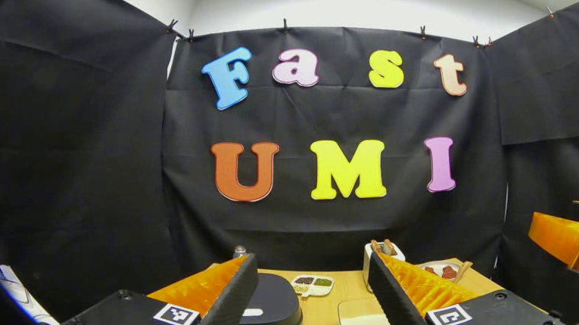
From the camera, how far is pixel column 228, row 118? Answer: 1101 mm
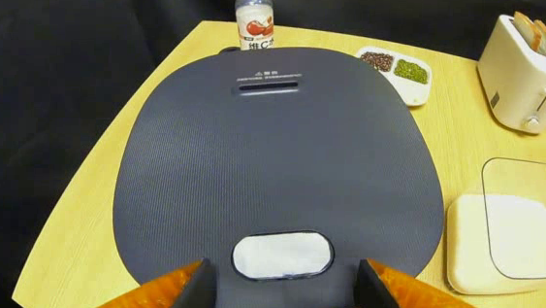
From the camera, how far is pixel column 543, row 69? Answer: 307 mm
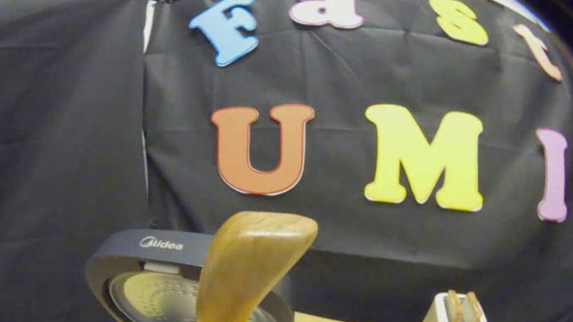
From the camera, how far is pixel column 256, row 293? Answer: 84 mm
